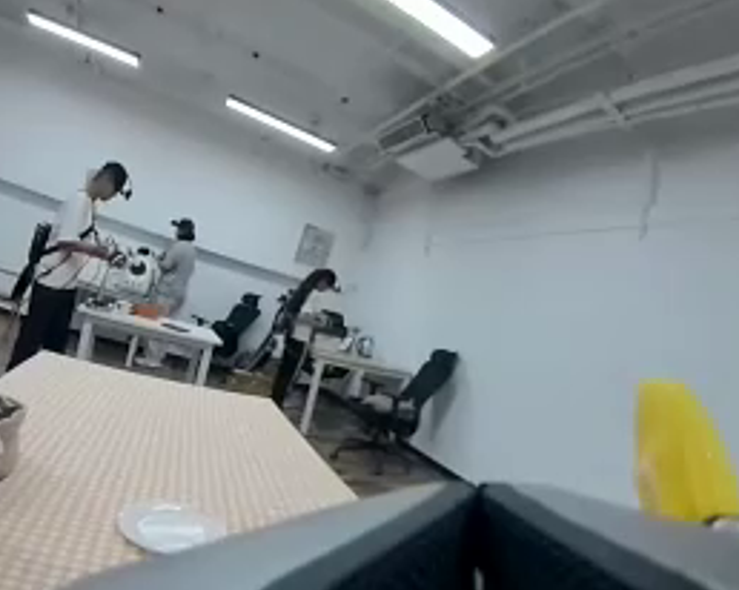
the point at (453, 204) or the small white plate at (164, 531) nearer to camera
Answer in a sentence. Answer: From the camera's viewpoint, the closer of the point at (453, 204) and the small white plate at (164, 531) is the small white plate at (164, 531).
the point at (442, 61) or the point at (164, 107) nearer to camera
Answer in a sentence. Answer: From the camera's viewpoint, the closer of the point at (442, 61) and the point at (164, 107) is the point at (442, 61).
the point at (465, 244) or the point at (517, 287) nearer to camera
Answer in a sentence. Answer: From the camera's viewpoint, the closer of the point at (465, 244) and the point at (517, 287) is the point at (517, 287).
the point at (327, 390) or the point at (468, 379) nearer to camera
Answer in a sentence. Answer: From the camera's viewpoint, the closer of the point at (327, 390) and the point at (468, 379) is the point at (468, 379).
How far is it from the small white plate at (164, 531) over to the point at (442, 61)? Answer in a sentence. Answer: Measured in 3D, the distance from the small white plate at (164, 531) to the point at (442, 61) is 3.74 m.
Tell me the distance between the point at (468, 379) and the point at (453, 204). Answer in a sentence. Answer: The segment joining the point at (468, 379) and the point at (453, 204) has a length of 1.84 m.
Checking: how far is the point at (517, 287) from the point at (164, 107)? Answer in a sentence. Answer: Going straight from the point at (517, 287) to the point at (164, 107) covers 4.59 m.
